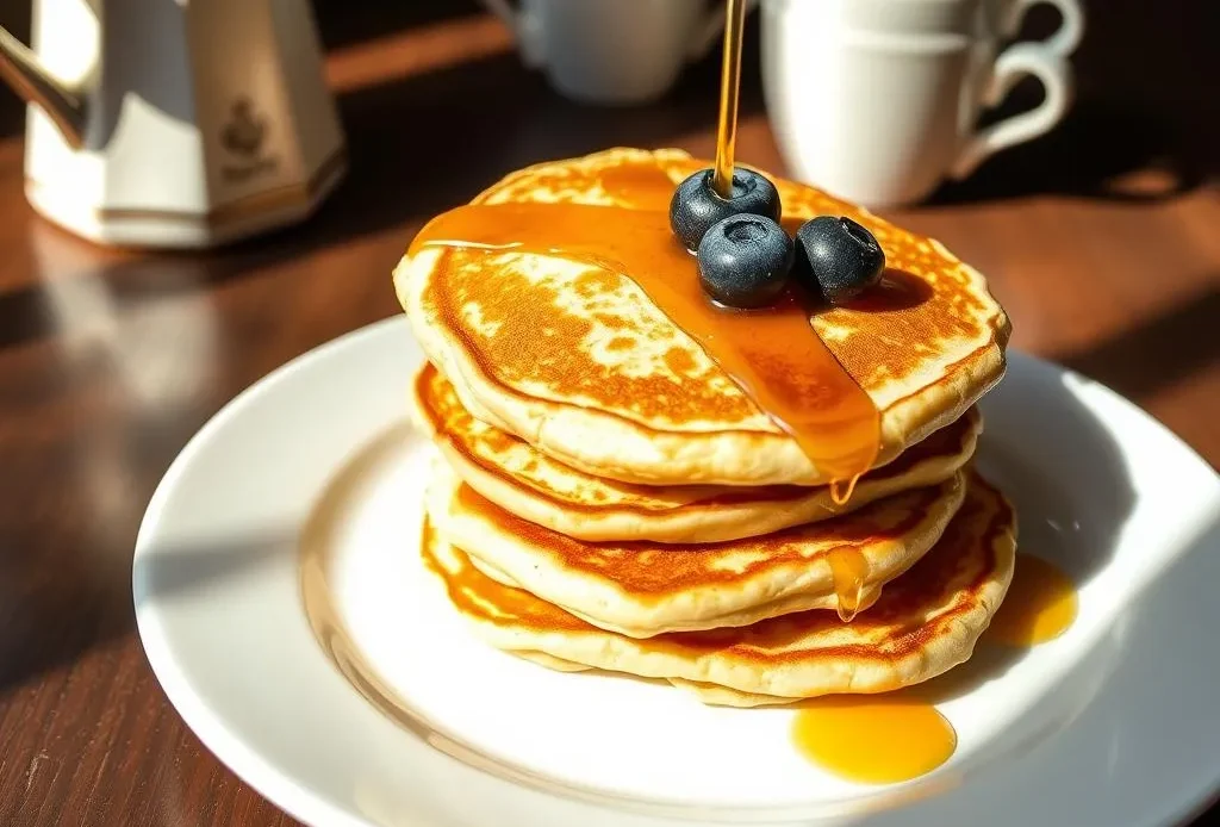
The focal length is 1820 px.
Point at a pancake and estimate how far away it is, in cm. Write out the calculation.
Pixel: (653, 368)
Edge pixels: (414, 324), (1000, 364)
Size in pixels = √((1000 - 414)² + (364 - 324)²) = 587 px
Actual size ≈ 10.0 cm
Distance = focal length · actual size / size in pixels = 1820 · 10.0 / 587 = 31.0 cm
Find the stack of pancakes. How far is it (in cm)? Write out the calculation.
Pixel: (698, 467)
Edge pixels: (415, 379), (1010, 565)
Size in pixels = √((1010 - 415)² + (565 - 379)²) = 623 px
Actual size ≈ 10.5 cm
Distance = focal length · actual size / size in pixels = 1820 · 10.5 / 623 = 30.7 cm
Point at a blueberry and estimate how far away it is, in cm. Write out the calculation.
Pixel: (716, 207)
Edge pixels: (670, 217), (775, 188)
Size in pixels = √((775 - 670)² + (217 - 188)²) = 109 px
Actual size ≈ 1.9 cm
Distance = focal length · actual size / size in pixels = 1820 · 1.9 / 109 = 31.7 cm
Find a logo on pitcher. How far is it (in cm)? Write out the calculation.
Pixel: (246, 143)
Edge pixels: (243, 97), (247, 178)
Size in pixels = √((247 - 243)² + (178 - 97)²) = 81 px
Actual size ≈ 1.9 cm
Distance = focal length · actual size / size in pixels = 1820 · 1.9 / 81 = 42.7 cm
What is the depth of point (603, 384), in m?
0.302
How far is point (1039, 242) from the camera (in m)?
0.466
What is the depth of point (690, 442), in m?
0.290
